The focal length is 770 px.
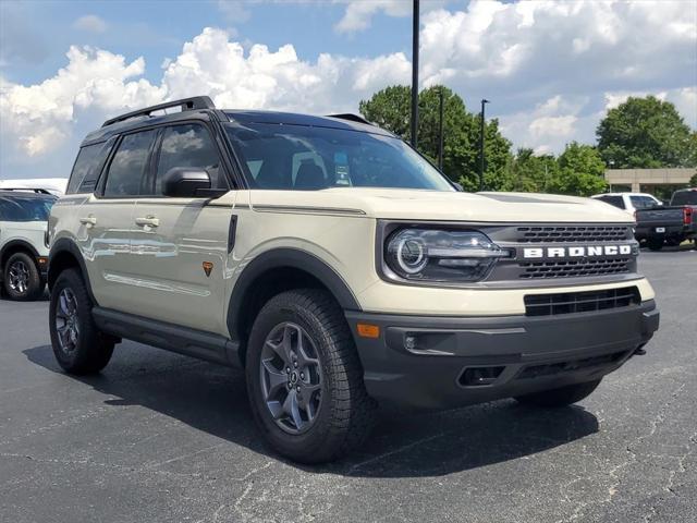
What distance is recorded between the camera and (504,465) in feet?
12.6

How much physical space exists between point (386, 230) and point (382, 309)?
0.36m

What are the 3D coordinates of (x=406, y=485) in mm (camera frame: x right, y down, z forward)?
(272, 1043, 3584)

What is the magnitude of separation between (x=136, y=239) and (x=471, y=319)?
268 cm

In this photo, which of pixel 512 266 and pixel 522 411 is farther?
pixel 522 411

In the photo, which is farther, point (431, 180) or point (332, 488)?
point (431, 180)

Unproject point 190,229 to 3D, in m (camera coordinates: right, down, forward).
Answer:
(-0.94, -0.19, 4.58)

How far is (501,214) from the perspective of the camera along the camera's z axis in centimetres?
353

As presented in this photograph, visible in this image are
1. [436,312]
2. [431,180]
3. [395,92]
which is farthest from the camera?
[395,92]

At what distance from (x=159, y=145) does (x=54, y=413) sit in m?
1.92

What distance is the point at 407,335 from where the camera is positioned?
3.38m

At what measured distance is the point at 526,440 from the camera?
167 inches

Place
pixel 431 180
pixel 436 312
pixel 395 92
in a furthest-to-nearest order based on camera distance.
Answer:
pixel 395 92, pixel 431 180, pixel 436 312

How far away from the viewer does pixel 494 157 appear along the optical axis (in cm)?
6300

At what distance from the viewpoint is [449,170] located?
201 feet

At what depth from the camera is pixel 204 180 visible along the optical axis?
432 centimetres

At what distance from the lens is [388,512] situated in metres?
3.27

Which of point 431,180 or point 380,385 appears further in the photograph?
point 431,180

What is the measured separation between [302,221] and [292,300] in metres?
0.40

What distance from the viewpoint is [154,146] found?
5.38m

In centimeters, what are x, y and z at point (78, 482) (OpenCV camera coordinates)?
(-130, 106, 371)

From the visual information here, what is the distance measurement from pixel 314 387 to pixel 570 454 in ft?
4.57

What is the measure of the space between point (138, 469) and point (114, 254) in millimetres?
1983
